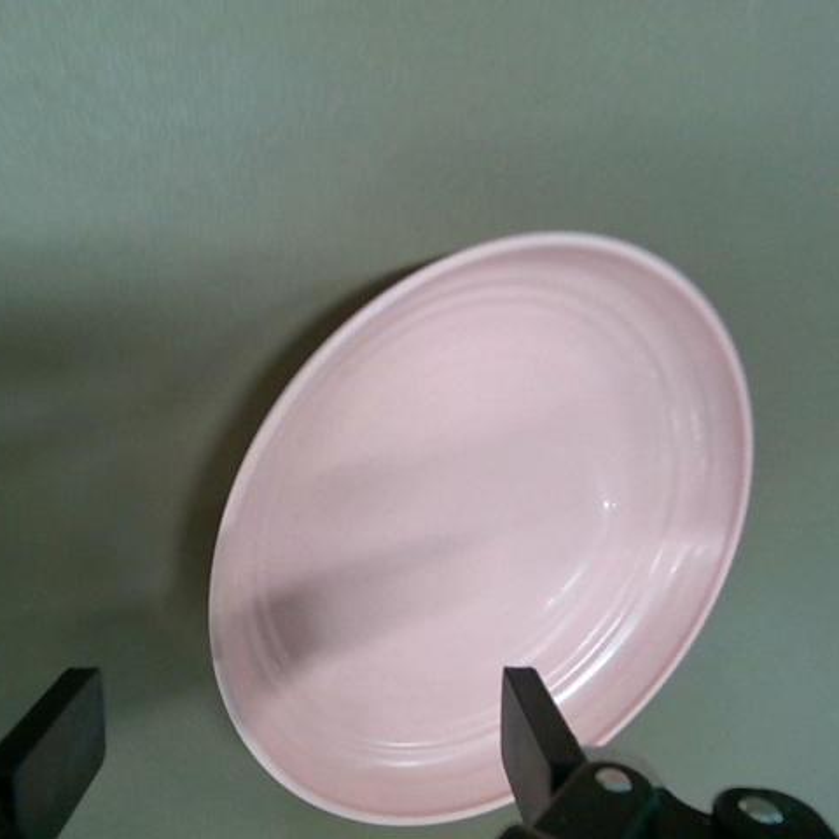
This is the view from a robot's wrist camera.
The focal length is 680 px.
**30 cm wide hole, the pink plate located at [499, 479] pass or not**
Yes.

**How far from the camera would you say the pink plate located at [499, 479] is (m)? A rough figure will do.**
0.23 m.

